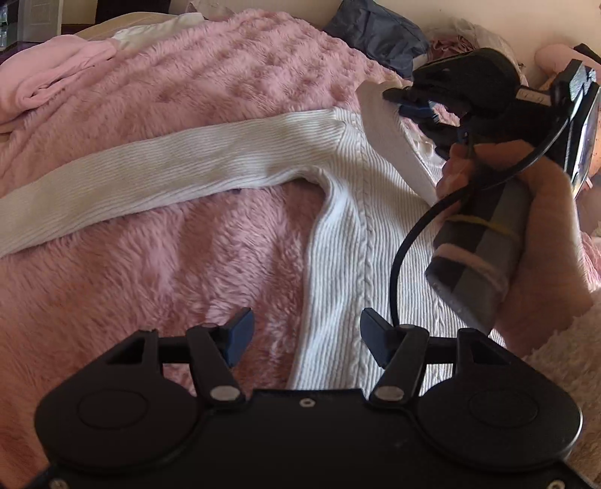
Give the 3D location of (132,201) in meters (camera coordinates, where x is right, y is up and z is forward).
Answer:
(-0.132, 0.033, 0.179)

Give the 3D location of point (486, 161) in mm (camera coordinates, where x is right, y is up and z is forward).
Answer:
(103, 49, 134)

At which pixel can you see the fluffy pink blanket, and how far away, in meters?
(157,263), 0.170 meters

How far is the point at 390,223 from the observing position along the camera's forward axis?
0.940ft

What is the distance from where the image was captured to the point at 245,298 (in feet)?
0.613

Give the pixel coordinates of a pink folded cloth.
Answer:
(56,78)

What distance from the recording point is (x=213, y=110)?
0.268 metres

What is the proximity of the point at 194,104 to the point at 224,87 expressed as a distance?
2.30 inches

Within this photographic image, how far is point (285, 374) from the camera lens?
168 mm

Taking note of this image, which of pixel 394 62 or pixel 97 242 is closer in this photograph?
pixel 97 242

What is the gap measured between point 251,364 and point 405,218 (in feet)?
0.760

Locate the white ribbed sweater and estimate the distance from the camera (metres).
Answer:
(349, 240), 0.244 metres

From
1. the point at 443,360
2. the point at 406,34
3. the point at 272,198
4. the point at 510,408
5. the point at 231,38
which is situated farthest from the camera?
the point at 406,34

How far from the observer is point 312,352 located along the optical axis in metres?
0.177

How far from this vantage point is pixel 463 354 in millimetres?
73

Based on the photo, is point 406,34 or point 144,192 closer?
point 144,192

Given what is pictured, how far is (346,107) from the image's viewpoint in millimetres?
395

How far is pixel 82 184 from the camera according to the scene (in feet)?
0.543

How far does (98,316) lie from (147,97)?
0.236 metres
